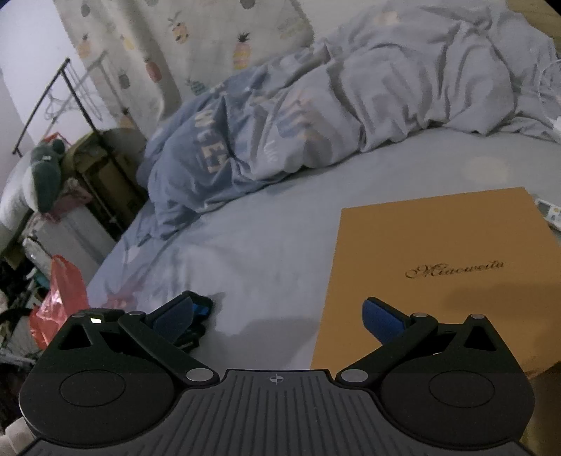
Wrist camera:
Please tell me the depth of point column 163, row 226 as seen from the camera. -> 66.9 centimetres.
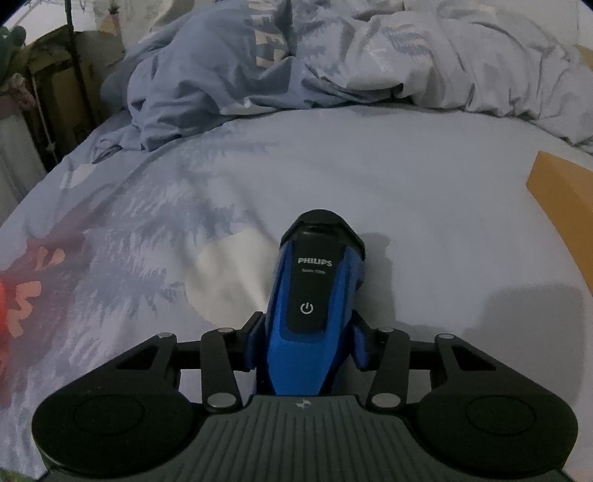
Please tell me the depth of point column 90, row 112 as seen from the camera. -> 68.2 centimetres.
